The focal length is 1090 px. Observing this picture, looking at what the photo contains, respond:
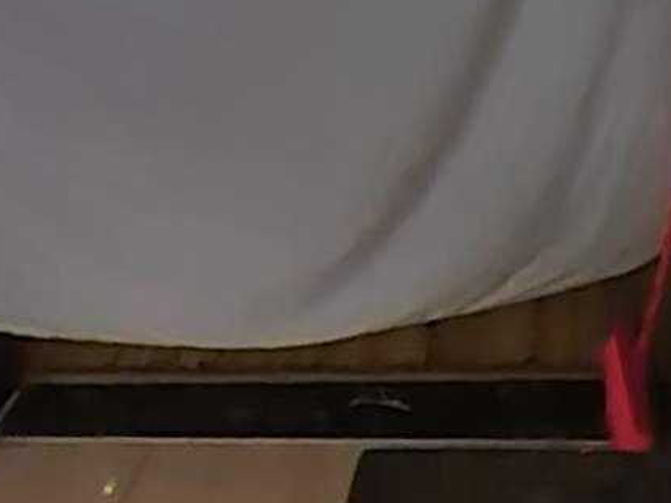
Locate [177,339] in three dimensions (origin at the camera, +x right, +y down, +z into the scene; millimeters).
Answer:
(-232, 137, 1738)

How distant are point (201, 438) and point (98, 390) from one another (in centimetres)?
23.2

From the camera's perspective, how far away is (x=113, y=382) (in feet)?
6.584

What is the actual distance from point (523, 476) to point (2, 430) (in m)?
1.448

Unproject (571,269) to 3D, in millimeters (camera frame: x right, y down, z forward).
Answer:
(339, 26, 1547)

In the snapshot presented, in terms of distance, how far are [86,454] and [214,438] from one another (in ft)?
0.835

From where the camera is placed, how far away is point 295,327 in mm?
1680

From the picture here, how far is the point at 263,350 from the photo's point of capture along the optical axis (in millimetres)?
1705

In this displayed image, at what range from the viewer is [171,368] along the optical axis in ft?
6.391

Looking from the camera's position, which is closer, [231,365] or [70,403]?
[231,365]

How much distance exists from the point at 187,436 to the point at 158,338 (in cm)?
23.7

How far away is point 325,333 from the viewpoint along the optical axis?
1.658 m

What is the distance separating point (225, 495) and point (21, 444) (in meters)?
0.434

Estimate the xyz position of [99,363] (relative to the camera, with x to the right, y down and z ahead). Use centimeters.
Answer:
(-39.3, 19.6, 198.2)

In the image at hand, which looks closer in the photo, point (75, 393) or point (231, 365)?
point (231, 365)

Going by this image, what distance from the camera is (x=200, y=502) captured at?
183.3cm

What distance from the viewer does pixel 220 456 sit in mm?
1868

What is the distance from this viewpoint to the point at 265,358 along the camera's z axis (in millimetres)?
1749

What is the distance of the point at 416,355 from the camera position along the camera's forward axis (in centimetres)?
184.5

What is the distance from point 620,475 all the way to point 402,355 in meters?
1.088
